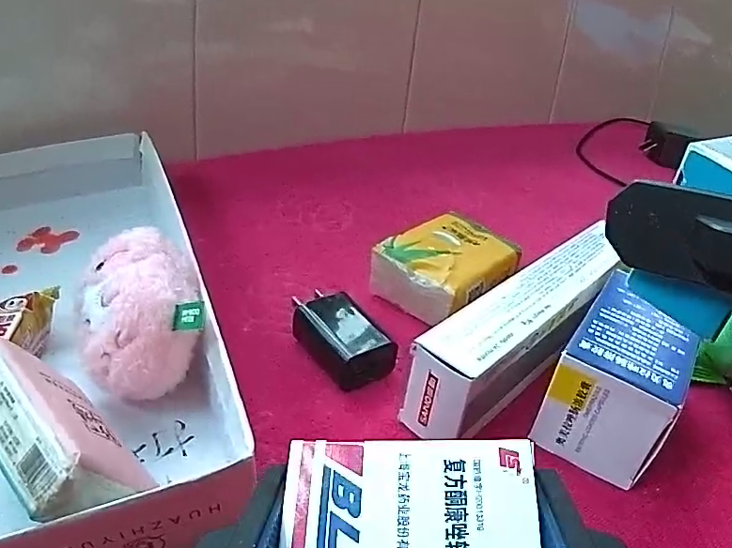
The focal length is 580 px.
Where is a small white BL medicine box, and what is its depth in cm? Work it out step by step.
Location: (397, 535)
Opposite edges: (281, 535), (538, 535)
Apparent span = 538 − 281 = 257 px
True span ≈ 4.7 cm
Distance = focal length × true span / apparent span = 580 × 4.7 / 257 = 10.6 cm
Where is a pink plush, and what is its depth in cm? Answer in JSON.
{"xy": [135, 353], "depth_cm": 19.6}
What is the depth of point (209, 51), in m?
0.380
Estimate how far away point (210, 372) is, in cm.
21.7
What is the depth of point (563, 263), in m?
0.276
